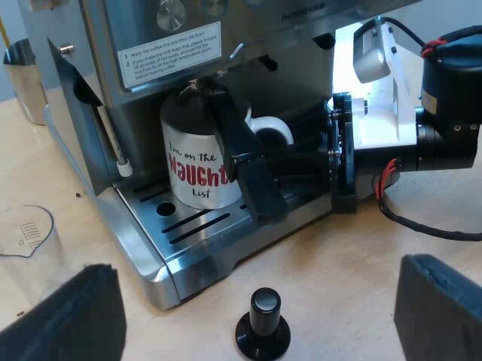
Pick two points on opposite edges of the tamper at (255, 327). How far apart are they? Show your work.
True size ≈ 4.6 cm
Edge pixels: (235, 333), (284, 319)
Size in pixels = √((284 − 235)² + (333 − 319)²) = 51 px
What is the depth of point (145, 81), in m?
0.281
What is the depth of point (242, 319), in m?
0.420
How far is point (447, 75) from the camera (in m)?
0.344
